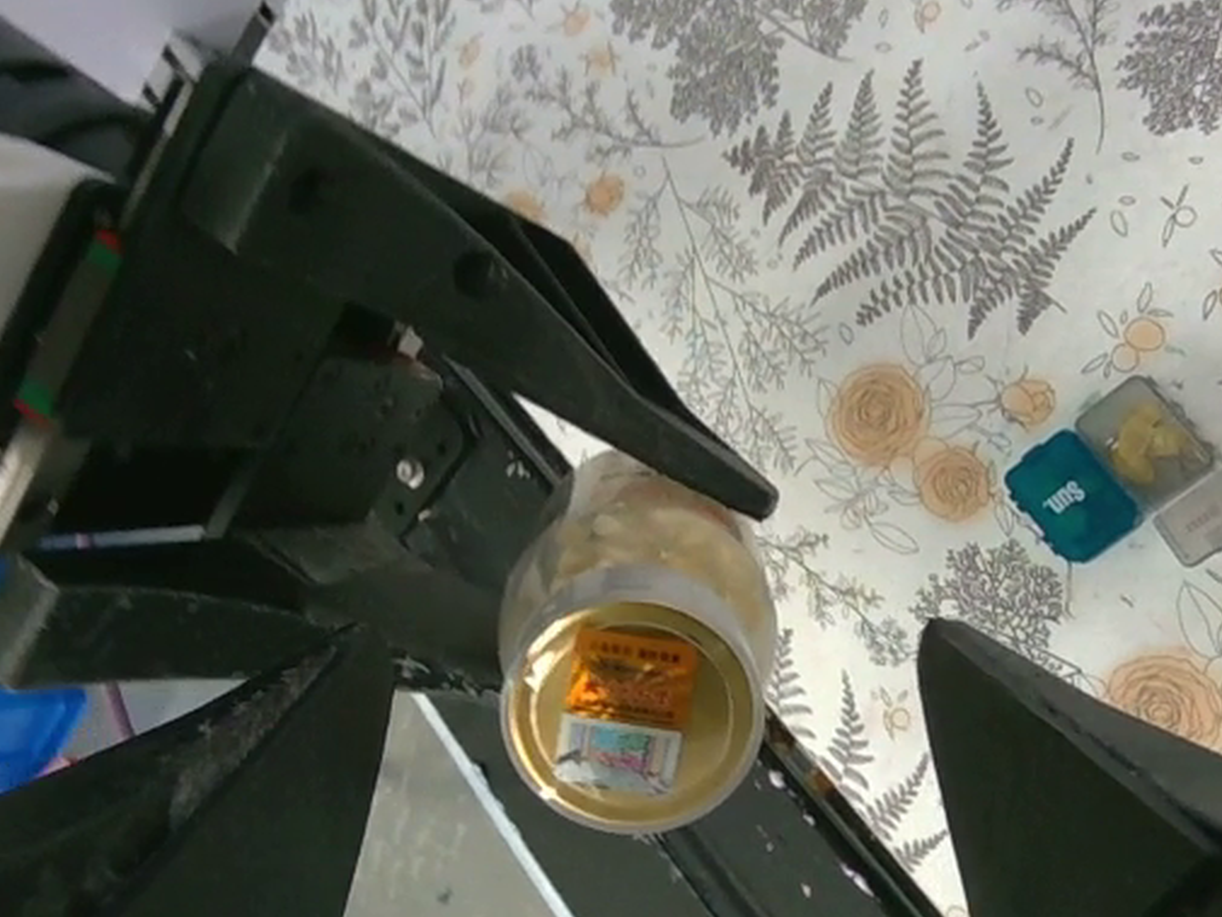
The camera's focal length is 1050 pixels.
1. I'm curious how wide the lid at (630, 702) is. (in mm)
38
2. how wide would u say the teal box at (1065, 489) is
(in mm)
28
3. which one is more distant the lid at (630, 702) or the teal box at (1065, 489)
teal box
4. Can you estimate how long the teal box at (1065, 489) is? (in mm)
39
